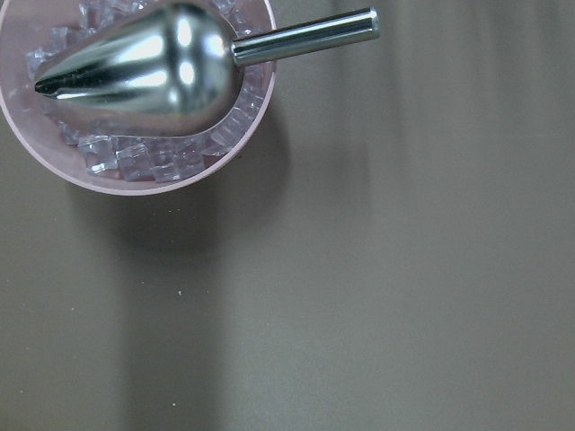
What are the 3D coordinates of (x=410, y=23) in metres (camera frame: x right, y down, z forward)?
(0.111, -0.174, 0.379)

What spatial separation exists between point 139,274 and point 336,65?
0.259m

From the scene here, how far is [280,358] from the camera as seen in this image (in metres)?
0.368

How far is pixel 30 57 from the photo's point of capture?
309 millimetres

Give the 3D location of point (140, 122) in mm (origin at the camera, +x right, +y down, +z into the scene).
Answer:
(-103, -64, 288)

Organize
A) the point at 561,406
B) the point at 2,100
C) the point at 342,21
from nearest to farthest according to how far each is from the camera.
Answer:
1. the point at 342,21
2. the point at 2,100
3. the point at 561,406

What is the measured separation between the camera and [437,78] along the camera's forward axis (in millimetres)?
376

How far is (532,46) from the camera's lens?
1.233 feet

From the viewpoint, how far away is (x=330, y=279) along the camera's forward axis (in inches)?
14.57

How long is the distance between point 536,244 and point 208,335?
0.302 metres

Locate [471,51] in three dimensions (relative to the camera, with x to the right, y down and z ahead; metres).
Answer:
(0.166, -0.148, 0.377)

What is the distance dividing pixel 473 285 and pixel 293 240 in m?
0.165

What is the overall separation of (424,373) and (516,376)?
8.0 cm

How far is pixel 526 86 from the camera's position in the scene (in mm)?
374

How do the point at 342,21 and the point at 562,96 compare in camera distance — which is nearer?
the point at 342,21

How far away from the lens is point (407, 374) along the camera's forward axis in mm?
365

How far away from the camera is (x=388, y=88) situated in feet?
1.235

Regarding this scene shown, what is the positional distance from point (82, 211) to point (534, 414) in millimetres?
440

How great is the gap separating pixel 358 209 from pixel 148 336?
21.9 centimetres

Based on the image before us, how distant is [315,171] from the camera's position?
0.374 meters

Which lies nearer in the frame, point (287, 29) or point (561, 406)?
point (287, 29)

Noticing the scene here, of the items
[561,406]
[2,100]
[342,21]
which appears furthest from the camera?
[561,406]
